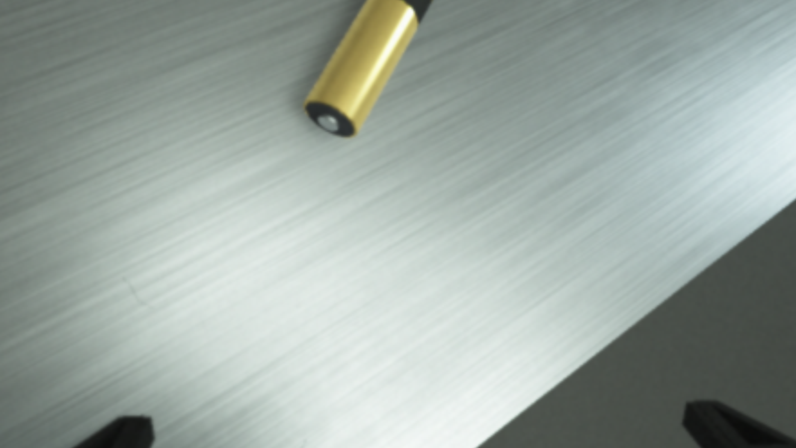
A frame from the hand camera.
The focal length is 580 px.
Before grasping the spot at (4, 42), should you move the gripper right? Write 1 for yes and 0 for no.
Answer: 0
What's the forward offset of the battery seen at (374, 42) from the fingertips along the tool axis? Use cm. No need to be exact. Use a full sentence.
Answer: To be level with the battery seen at (374, 42), the gripper must still advance 7 cm.
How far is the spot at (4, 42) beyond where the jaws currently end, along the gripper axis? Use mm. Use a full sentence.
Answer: The along-axis distance from the fingertips to the spot at (4, 42) works out to 60 mm.
